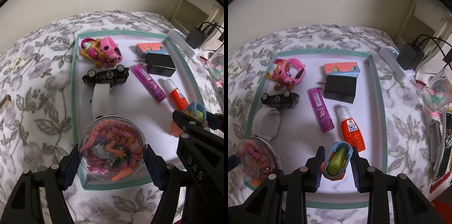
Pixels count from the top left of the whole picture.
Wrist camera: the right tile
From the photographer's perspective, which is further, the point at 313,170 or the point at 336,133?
the point at 336,133

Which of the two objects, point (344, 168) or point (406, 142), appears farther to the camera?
point (406, 142)

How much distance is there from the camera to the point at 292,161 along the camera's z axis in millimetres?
143

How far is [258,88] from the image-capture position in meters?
0.159

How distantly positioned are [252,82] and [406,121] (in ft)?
1.229

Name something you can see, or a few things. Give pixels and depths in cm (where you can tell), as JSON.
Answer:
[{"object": "clear ball", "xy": [256, 158]}, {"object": "teal-rimmed white tray", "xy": [383, 120], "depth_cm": 15.8}, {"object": "glass", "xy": [437, 93]}, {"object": "white band", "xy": [268, 120]}, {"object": "orange-blue block", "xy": [342, 69], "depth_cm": 19.5}, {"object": "orange glue bottle", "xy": [351, 131], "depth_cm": 14.9}]

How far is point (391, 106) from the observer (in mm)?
199

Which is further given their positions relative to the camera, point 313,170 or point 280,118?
point 280,118

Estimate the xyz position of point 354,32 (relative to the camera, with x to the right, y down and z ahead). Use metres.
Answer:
(0.058, -0.302, 0.312)

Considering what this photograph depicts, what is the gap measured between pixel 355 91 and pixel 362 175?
123 millimetres

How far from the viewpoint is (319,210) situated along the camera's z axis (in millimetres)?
114

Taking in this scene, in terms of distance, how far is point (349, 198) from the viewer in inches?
4.95

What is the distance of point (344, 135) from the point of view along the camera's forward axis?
0.151 m

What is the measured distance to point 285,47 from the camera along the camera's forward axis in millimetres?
250

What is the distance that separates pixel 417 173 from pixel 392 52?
30.4cm

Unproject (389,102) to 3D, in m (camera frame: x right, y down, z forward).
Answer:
(0.103, -0.022, 0.203)

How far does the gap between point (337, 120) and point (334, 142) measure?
0.036m

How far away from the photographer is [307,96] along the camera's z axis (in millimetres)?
187
